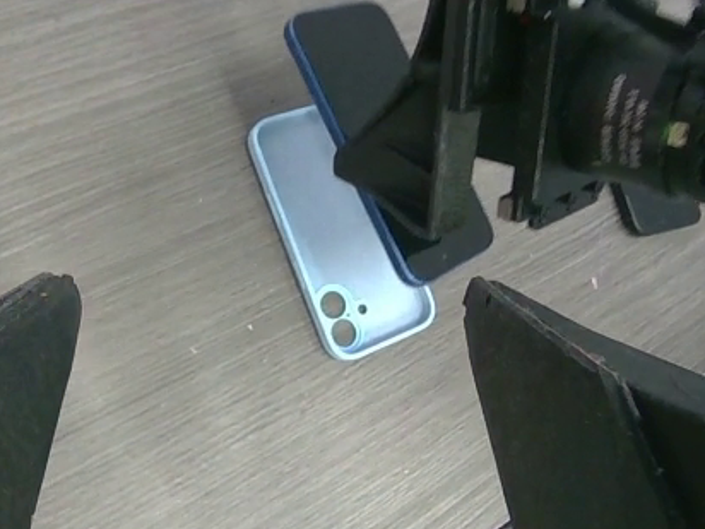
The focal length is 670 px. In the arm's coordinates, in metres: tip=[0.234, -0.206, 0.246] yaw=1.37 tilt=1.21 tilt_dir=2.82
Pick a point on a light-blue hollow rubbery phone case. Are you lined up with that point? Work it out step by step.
Light-blue hollow rubbery phone case: pixel (365, 310)
Where the gripper would land if lowered vertically: (140, 375)
Error right in the image ≈ 0.129 m
Error up in the image ≈ 0.041 m
Image right, in the arm's axes = (cos(yaw), sin(yaw)) = (cos(1.37), sin(1.37)) = (0.199, 0.980)
Image up, in the arm's axes = (-sin(yaw), cos(yaw)) = (-0.980, 0.199)
Move = error right * image right + error up * image up = 0.129 * (0.199, 0.980) + 0.041 * (-0.980, 0.199) = (-0.015, 0.135) m
Goal = tip + move = (0.234, -0.206) + (-0.015, 0.135) = (0.219, -0.071) m
Length of the move = sqrt((-0.015)^2 + 0.135^2) = 0.136 m
Lined up (within 0.02 m)? 0.136 >= 0.02, so no
